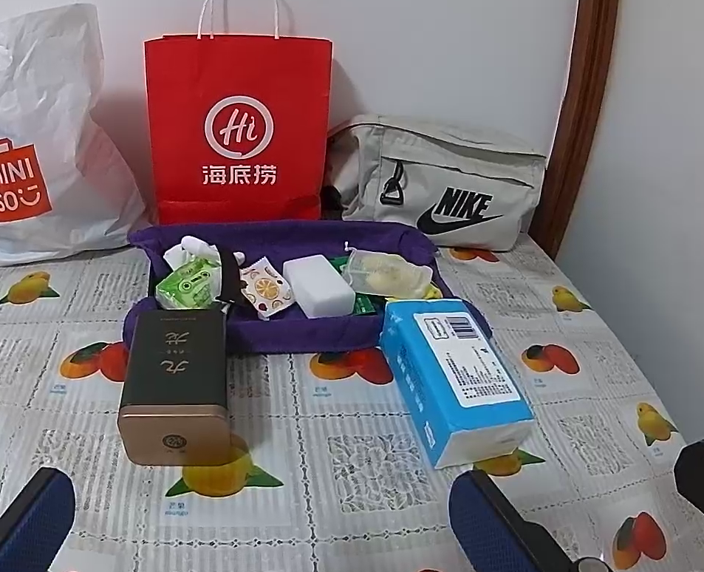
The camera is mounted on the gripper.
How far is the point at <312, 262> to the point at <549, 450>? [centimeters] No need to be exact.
~32 cm
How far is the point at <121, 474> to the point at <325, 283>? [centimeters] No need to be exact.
~28 cm
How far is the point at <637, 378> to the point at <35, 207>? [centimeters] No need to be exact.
~79 cm
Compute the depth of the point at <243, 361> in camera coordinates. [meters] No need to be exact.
0.42 m.
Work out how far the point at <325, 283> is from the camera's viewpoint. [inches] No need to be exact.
Around 19 in.
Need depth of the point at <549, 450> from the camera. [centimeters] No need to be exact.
39 cm or so.
